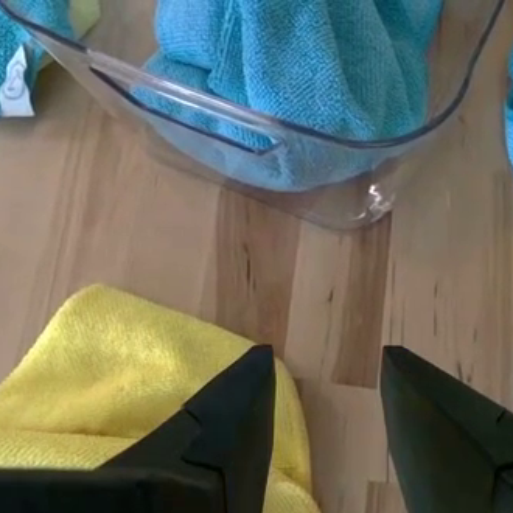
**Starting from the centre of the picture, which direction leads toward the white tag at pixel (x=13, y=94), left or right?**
Left

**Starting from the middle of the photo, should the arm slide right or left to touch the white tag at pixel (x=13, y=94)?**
Left

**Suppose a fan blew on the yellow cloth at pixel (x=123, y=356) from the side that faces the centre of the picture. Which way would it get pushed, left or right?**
Left

